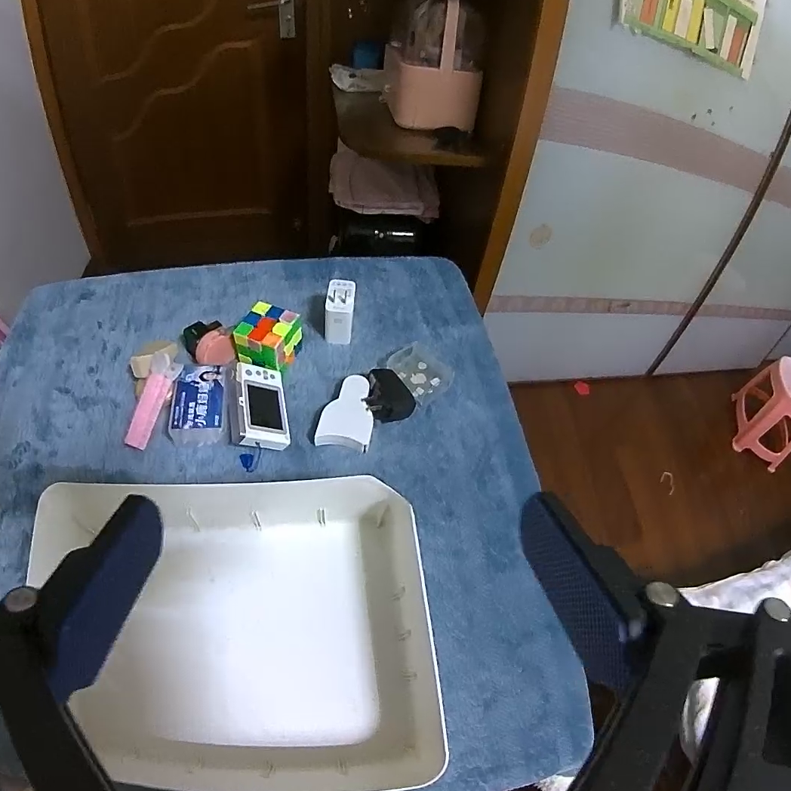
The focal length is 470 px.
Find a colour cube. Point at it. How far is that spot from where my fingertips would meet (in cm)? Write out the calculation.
Where the fingertips would meet: at (347, 495), depth ≈ 12.9 cm
Colour cube: at (266, 340), depth ≈ 46.9 cm
Ahead = object depth - fingertip depth = 46.9 - 12.9 = 34.0 cm
Right of the fingertips ≈ -7.9 cm
Down from the fingertips ≈ -6.4 cm
Total distance = sqrt(ahead^2 + right^2 + down^2) = sqrt(34.0^2 + (-7.9)^2 + (-6.4)^2) = 35.5 cm
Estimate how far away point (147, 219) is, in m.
1.456
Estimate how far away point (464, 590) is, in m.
0.364
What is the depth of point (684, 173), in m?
0.748
